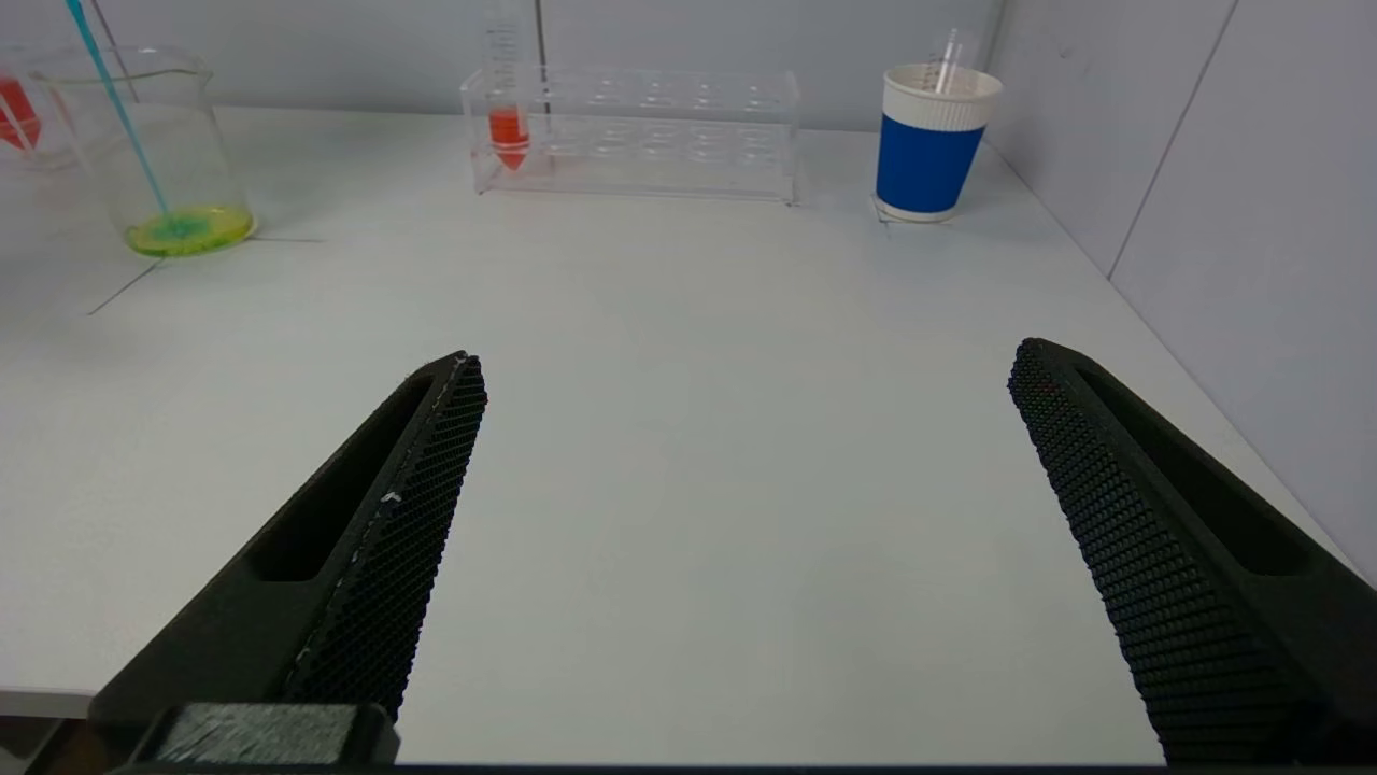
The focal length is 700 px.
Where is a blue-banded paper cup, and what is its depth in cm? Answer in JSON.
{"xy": [934, 122], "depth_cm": 45.2}
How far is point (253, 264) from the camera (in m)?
0.43
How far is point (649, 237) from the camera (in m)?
0.47
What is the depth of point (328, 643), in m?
0.07
